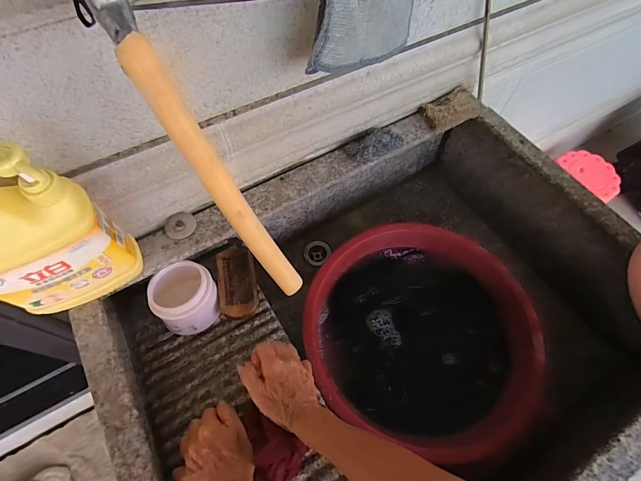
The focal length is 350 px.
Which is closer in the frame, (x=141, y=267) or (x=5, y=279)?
(x=5, y=279)

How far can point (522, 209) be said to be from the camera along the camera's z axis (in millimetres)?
685

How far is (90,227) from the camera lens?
0.371 m

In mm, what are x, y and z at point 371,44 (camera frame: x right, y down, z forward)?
(58, -223, 394)

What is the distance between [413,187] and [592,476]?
605 mm

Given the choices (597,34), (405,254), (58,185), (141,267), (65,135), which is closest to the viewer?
(58,185)

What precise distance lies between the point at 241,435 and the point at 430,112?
1.960ft

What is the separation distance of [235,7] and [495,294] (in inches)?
22.34

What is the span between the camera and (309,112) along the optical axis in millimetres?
504

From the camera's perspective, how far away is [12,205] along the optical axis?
12.67 inches

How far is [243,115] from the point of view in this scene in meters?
0.461

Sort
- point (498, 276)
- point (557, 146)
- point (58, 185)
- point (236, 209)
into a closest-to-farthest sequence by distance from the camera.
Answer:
point (236, 209) < point (58, 185) < point (498, 276) < point (557, 146)

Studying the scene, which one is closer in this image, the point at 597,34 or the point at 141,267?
the point at 141,267

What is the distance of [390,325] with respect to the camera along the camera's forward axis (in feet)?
1.989

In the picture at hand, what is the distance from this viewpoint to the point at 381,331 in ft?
1.972

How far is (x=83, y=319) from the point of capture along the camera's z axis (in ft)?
1.556

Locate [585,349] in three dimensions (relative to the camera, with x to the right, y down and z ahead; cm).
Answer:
(50.7, 20.8, 66.3)

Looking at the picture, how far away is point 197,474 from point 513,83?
3.060ft

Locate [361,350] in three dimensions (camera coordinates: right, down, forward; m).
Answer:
(0.069, 0.188, 0.590)

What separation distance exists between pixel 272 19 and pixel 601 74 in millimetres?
1111

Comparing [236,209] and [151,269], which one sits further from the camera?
[151,269]

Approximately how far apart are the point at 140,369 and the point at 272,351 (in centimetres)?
22.3

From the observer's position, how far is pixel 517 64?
2.370 feet
